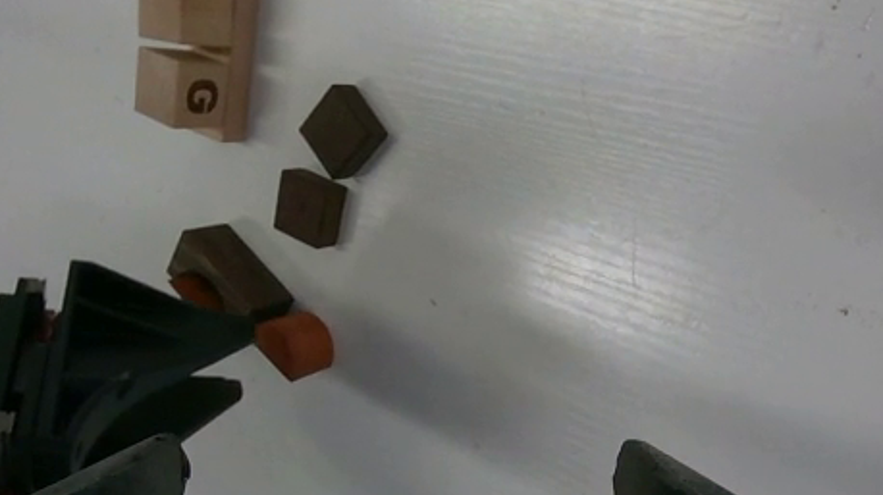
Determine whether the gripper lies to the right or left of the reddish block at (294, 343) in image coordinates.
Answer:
Right
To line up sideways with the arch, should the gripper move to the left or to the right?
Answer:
Left
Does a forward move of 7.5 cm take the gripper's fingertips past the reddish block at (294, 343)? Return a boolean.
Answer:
False
